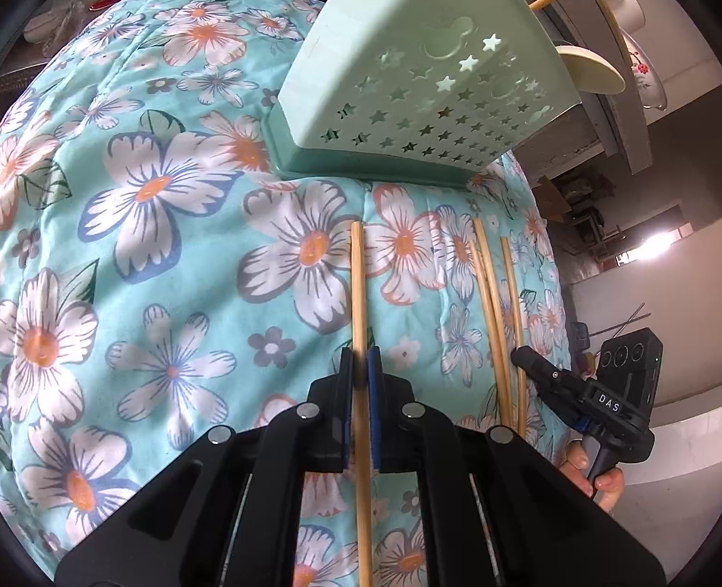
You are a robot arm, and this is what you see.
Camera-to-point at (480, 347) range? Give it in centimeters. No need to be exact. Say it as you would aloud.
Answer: Nineteen centimetres
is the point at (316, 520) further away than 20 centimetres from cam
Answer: No
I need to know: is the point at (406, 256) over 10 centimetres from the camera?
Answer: Yes
